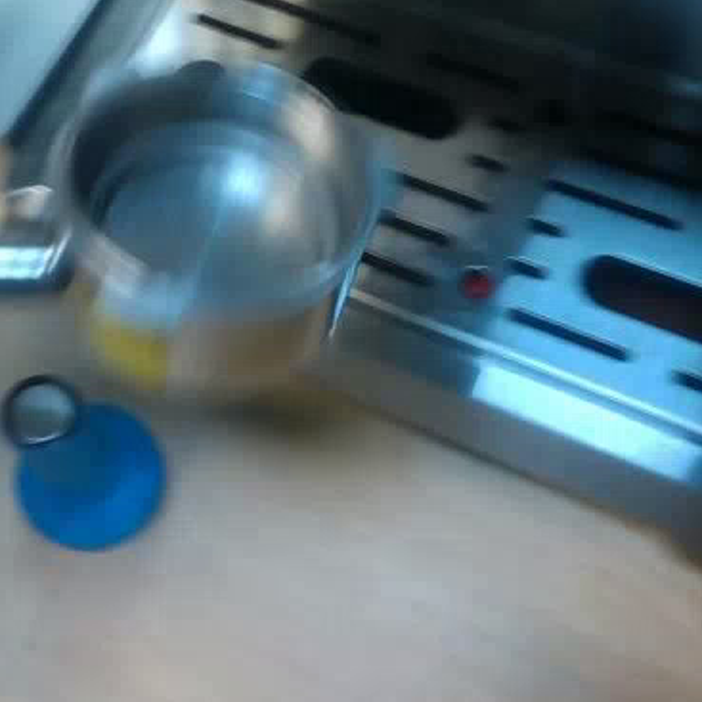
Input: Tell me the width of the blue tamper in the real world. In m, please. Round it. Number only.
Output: 0.05
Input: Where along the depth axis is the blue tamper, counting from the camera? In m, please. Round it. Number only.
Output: 0.36
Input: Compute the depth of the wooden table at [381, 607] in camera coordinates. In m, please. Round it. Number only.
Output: 0.37
